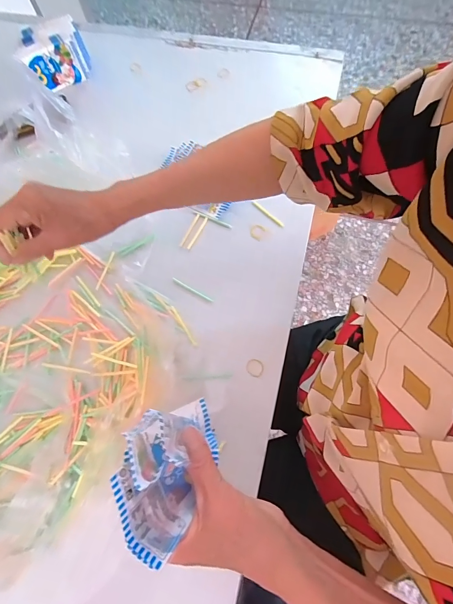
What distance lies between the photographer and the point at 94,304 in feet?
1.447

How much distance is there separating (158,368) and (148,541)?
8.10 inches

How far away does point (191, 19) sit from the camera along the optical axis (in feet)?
5.678

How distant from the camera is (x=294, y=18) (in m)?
1.756

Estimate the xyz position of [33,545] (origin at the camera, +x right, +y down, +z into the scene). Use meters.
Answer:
(-0.190, 0.240, 0.327)

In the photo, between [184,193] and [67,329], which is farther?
[67,329]

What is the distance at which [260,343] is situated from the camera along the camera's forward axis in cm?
41.9

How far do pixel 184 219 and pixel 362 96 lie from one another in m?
0.282

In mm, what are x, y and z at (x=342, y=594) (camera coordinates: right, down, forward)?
(83, 209, 237)

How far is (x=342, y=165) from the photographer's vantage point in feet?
0.925

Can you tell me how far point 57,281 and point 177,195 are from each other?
0.730ft

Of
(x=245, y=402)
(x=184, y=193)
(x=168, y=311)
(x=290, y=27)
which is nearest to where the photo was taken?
(x=184, y=193)

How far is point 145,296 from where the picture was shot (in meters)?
0.443

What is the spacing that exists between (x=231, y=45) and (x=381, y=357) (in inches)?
26.16

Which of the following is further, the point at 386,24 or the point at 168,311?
the point at 386,24

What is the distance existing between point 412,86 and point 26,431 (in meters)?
0.501

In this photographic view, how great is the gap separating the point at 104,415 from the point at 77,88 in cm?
58.6

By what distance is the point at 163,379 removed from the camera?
1.294 feet

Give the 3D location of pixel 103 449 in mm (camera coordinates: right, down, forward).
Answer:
(-136, 164, 369)

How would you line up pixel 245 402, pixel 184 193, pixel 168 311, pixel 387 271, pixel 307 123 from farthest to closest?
1. pixel 168 311
2. pixel 245 402
3. pixel 184 193
4. pixel 307 123
5. pixel 387 271

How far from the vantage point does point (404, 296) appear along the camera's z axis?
0.798ft

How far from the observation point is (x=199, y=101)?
0.659 m

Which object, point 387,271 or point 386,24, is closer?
point 387,271
